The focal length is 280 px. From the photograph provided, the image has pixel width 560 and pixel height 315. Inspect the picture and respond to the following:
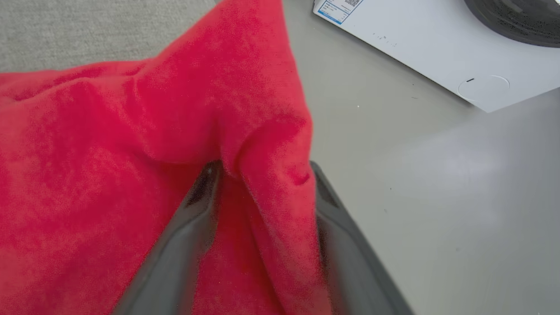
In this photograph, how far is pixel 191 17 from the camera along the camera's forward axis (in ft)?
0.518

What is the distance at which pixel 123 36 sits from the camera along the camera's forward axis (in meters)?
0.131

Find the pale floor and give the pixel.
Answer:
(461, 205)

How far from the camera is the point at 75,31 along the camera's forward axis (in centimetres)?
12.0

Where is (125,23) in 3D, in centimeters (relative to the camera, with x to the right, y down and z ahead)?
(-8.1, -7.1, 13.4)

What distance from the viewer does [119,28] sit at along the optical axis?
0.131m

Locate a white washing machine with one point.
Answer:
(432, 37)

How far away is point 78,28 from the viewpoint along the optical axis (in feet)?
0.396

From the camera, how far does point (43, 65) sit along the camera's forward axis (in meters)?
0.109

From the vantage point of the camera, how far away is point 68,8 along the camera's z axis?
12.1cm

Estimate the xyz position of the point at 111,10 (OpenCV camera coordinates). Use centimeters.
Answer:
(-8.8, -7.7, 13.2)

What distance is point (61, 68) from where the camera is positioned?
111 mm
